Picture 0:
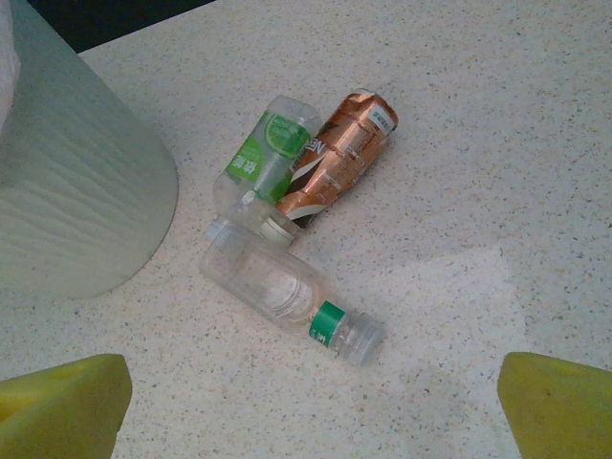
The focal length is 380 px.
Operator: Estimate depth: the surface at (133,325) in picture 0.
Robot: approximately 39.0 centimeters
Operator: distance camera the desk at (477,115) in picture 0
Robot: approximately 36.8 centimeters
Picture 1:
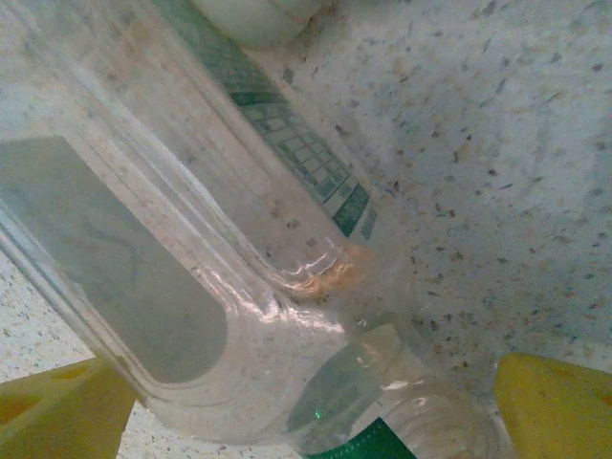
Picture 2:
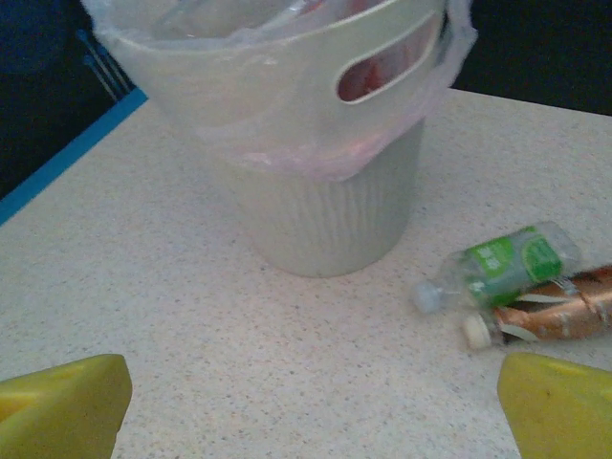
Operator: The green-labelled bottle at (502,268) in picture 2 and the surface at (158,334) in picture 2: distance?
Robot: approximately 38.6 centimeters
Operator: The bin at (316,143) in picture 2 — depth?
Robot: approximately 26.3 centimeters
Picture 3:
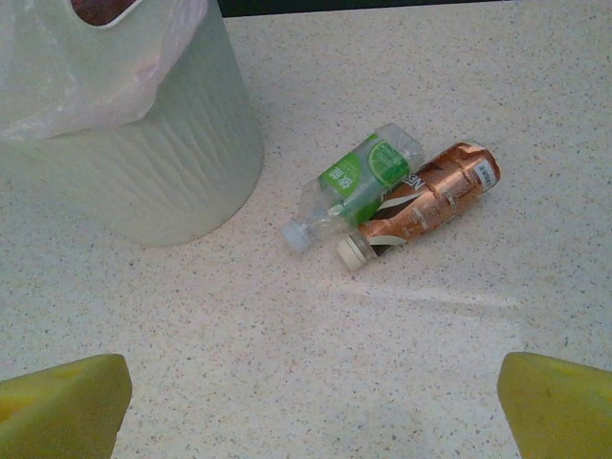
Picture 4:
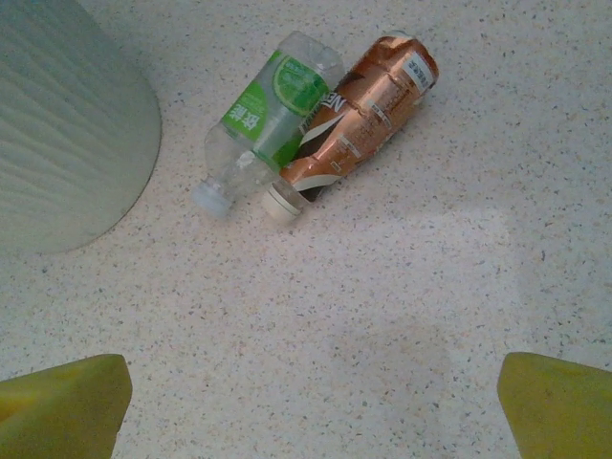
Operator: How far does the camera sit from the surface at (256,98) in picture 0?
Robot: approximately 45.3 centimeters
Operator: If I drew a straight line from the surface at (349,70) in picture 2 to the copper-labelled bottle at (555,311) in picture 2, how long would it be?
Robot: approximately 27.7 centimeters
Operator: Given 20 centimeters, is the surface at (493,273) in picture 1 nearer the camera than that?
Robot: yes
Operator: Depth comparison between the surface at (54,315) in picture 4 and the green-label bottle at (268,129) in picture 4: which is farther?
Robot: the surface at (54,315) in picture 4
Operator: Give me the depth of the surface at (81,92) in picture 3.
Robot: approximately 21.2 centimeters
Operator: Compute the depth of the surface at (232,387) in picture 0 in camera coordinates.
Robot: approximately 34.0 centimeters
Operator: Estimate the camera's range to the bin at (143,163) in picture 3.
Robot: approximately 29.2 centimeters
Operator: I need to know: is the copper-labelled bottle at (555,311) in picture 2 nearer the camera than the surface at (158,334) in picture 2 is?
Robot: yes
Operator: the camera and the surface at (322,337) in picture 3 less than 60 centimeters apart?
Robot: yes
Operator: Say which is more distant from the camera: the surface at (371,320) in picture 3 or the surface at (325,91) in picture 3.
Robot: the surface at (325,91) in picture 3
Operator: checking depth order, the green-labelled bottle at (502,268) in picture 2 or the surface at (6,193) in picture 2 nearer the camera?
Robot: the green-labelled bottle at (502,268) in picture 2
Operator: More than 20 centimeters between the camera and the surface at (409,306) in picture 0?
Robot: yes
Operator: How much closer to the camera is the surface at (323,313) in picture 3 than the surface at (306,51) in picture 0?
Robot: 9.3 centimeters
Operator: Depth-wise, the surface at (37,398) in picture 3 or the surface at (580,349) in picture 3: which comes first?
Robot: the surface at (37,398) in picture 3
